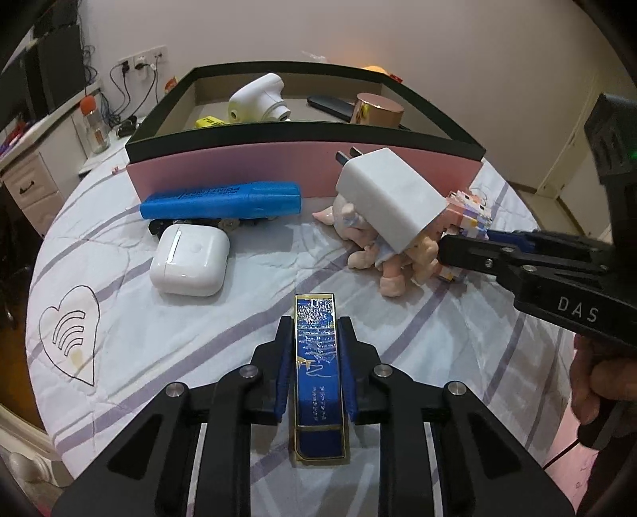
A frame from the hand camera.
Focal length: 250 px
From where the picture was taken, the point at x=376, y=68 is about 0.774 metres away.
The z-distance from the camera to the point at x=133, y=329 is 0.103 metres.
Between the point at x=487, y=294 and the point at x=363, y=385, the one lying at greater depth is the point at x=487, y=294.
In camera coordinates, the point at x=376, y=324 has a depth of 0.126 metres.
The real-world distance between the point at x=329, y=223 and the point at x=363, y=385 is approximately 0.108 metres.
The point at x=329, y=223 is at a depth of 0.158 metres.
